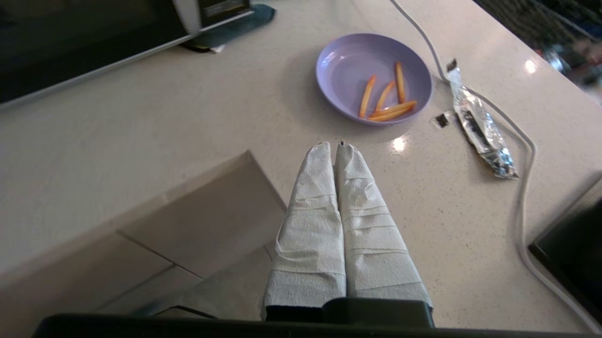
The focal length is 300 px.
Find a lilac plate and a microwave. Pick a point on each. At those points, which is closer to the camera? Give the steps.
Lilac plate: pixel (360, 55), depth: about 54.4 cm
Microwave: pixel (67, 38), depth: about 38.6 cm
Compare the depths: 38.6 < 54.4
Closer: microwave
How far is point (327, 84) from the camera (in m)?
0.50
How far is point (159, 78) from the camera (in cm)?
49.2
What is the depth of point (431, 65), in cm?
55.2
